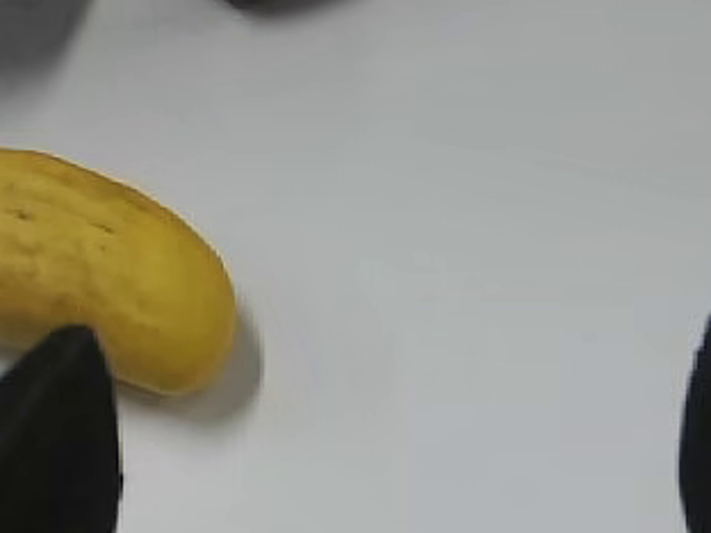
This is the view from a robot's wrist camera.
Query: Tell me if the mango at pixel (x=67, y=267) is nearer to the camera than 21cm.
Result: no
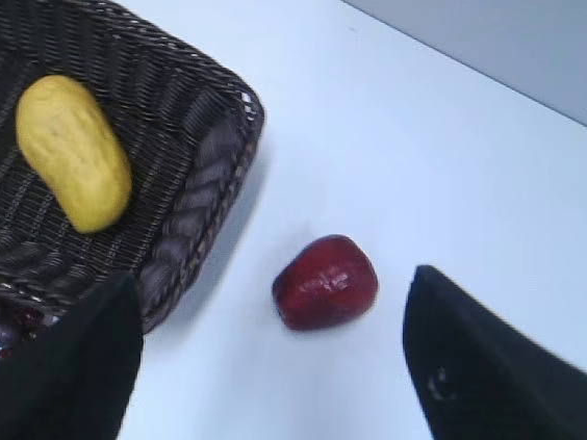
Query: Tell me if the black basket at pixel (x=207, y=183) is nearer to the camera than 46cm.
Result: yes
